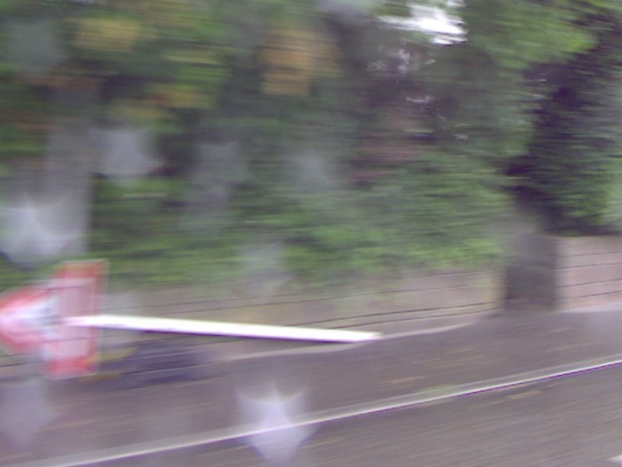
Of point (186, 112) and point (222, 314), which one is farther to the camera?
point (222, 314)

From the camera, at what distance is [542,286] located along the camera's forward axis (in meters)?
9.52

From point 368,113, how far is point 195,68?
2684 millimetres

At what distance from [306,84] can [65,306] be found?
2.64 metres

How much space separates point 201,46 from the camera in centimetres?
515

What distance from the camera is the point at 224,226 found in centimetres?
672

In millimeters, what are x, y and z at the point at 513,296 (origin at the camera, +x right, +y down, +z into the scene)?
(2306, 681, 9600)

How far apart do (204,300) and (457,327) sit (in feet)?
8.68

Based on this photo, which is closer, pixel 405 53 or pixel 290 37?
pixel 290 37

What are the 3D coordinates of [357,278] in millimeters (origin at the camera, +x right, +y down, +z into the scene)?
(418, 388, 7587)

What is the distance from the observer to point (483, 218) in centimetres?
847

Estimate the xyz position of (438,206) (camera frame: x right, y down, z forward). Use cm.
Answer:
(121, -26, 794)

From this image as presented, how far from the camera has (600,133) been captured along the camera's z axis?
9337 millimetres

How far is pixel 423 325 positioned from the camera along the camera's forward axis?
8029 millimetres

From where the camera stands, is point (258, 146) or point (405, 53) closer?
point (258, 146)

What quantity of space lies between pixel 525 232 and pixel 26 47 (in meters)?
6.36

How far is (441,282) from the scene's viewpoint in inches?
326

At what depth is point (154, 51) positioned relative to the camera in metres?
5.29

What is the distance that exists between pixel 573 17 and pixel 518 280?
2.92 meters

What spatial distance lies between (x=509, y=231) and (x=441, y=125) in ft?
8.29

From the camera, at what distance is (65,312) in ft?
19.7

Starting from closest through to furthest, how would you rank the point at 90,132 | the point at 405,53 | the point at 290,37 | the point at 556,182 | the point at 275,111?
the point at 290,37 → the point at 90,132 → the point at 275,111 → the point at 405,53 → the point at 556,182

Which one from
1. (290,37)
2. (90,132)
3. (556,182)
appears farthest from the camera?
(556,182)
